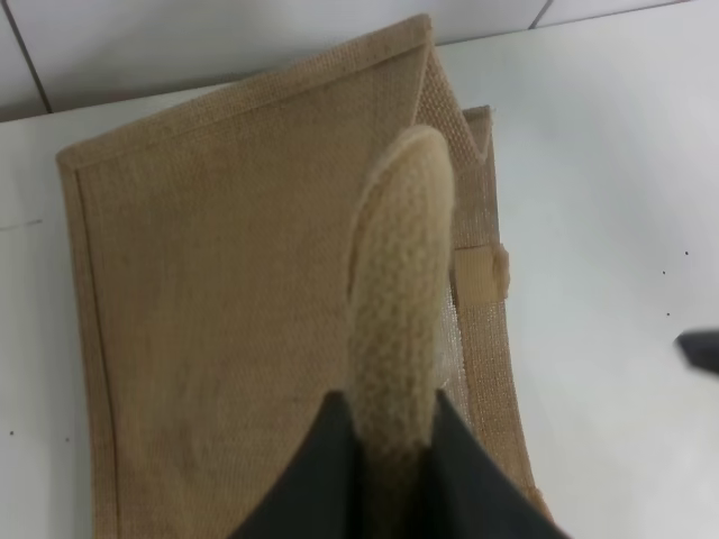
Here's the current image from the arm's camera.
Comparing how far the spot at <625, 439> and the spot at <189, 234> are from the camera, the nearer is the spot at <189, 234>.
As far as I can tell, the spot at <602, 377> is 540 millimeters from the camera.
The spot at <604, 432> is at a depth of 529 millimeters.
The spot at <76, 520> lies at a distance from the spot at <602, 377> of about 391 millimeters.
The distance of the spot at <166, 381> from the spot at <628, 422> is about 349 millimeters.
